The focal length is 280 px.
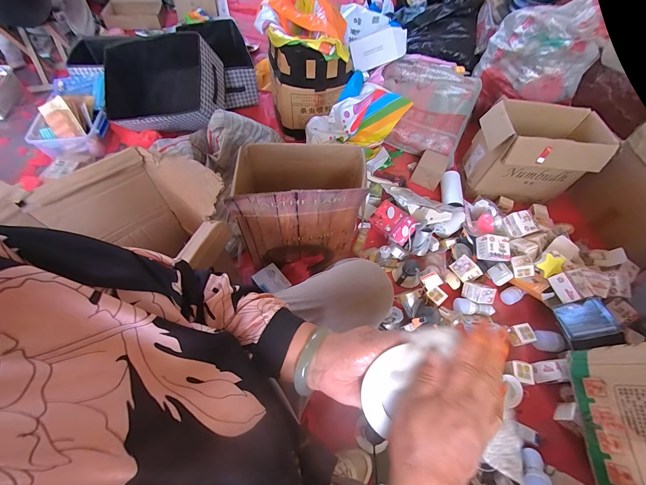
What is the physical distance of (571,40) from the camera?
103.7cm

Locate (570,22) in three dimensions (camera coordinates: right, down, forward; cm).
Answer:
(90.3, -80.0, 101.8)

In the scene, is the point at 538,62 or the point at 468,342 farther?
the point at 538,62

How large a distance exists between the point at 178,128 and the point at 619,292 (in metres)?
1.697

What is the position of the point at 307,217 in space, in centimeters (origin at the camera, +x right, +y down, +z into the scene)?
(-3.7, -6.0, 66.6)

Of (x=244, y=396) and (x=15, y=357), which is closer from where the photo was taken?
(x=15, y=357)

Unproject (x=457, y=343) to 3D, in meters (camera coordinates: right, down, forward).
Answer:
(0.123, 0.092, 0.255)

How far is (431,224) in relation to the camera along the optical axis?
1.017m

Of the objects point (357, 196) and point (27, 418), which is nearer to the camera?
point (27, 418)

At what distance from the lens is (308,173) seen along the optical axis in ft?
2.849

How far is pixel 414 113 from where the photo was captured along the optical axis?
118.5 cm

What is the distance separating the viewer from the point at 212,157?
105.6 centimetres

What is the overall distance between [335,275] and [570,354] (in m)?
0.741

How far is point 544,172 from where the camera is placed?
3.388 feet

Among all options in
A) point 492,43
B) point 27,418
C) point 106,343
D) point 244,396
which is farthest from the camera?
point 492,43

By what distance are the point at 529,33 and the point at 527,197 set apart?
64.1 centimetres

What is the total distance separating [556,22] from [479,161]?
56.5cm

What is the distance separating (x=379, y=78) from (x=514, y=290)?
1.039m

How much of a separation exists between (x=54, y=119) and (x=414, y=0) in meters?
2.401

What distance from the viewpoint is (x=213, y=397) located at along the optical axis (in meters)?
0.225

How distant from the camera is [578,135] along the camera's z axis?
1.115m

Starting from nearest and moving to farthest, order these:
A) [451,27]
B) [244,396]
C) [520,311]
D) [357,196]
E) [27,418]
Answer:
[27,418] < [244,396] < [357,196] < [520,311] < [451,27]

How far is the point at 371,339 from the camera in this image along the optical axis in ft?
0.904
